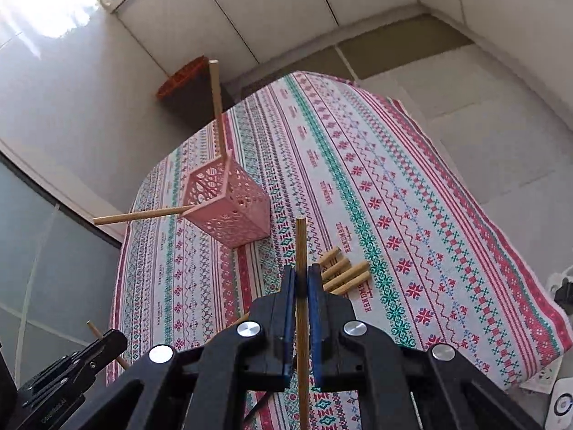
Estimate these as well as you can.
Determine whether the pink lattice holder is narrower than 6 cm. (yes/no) No.
